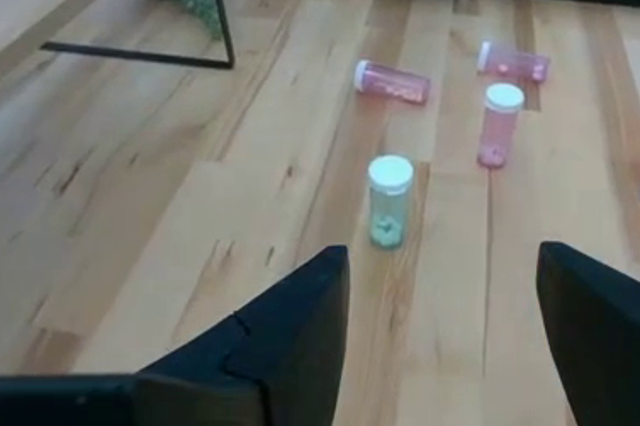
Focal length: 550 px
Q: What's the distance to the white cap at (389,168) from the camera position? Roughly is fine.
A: approx. 33 cm
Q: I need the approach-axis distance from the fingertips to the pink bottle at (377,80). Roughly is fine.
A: approx. 37 cm
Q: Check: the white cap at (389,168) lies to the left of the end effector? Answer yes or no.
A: yes
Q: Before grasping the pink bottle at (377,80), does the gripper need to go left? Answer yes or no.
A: yes
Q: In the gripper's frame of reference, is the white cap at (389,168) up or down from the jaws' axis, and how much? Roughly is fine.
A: down by 5 cm
